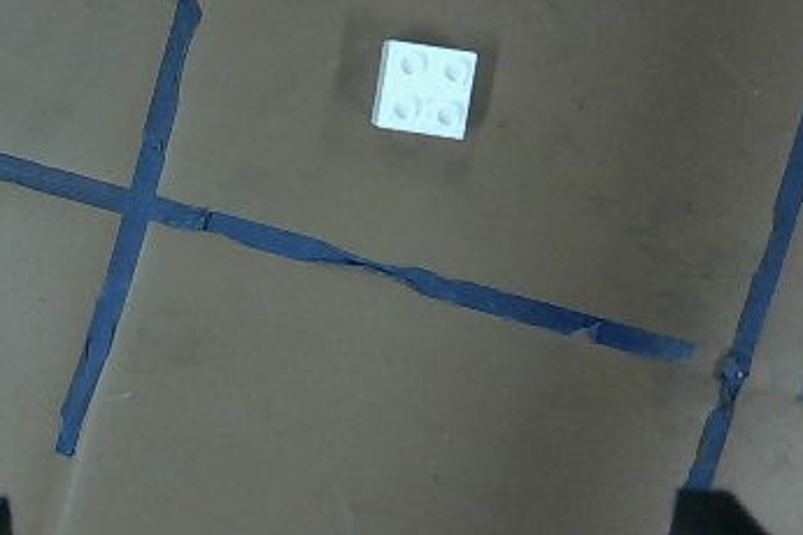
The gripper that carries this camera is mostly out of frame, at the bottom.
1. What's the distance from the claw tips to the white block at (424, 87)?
9.4 in away.
